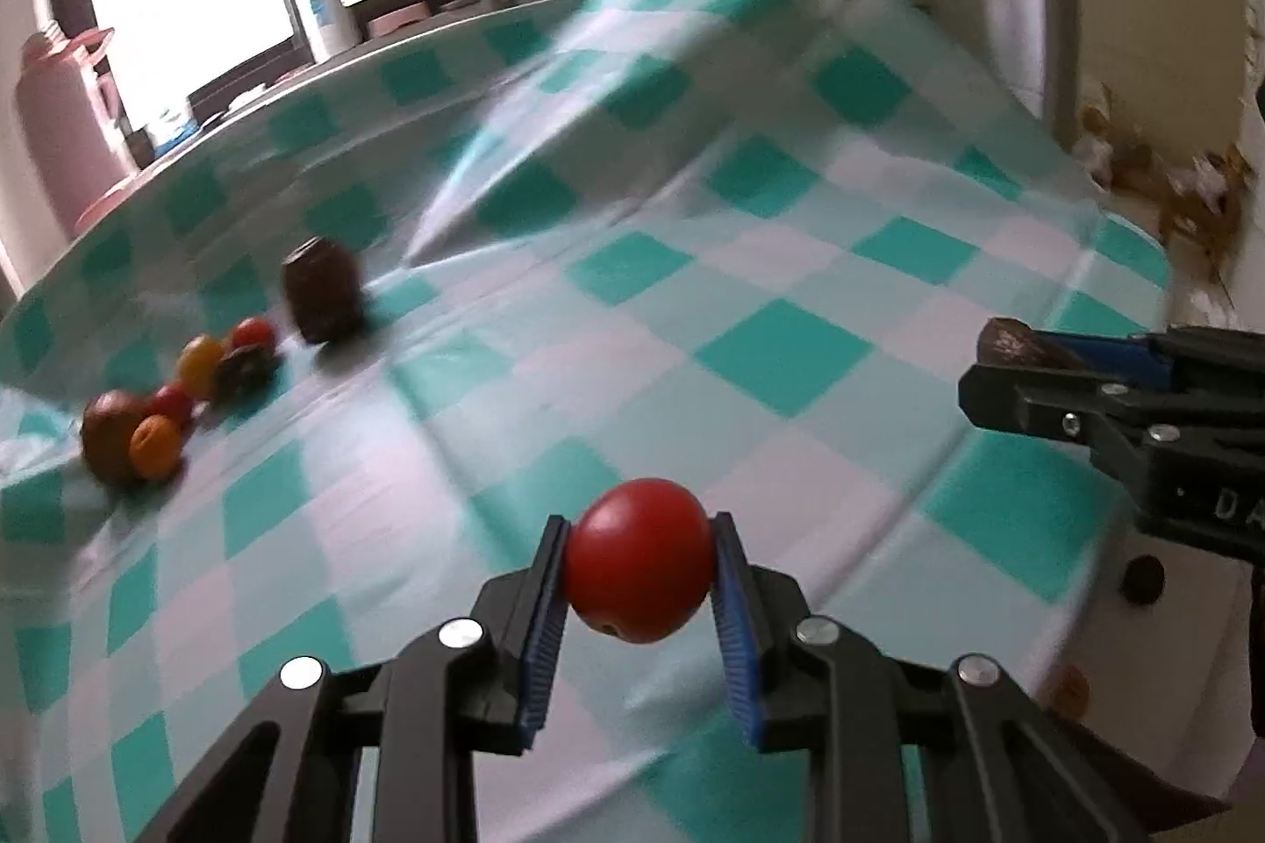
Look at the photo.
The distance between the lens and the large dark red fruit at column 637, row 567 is 10 centimetres.
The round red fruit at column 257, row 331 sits 30 centimetres from the camera.
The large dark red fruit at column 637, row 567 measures 3 centimetres across.
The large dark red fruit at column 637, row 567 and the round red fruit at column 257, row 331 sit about 35 centimetres from each other.
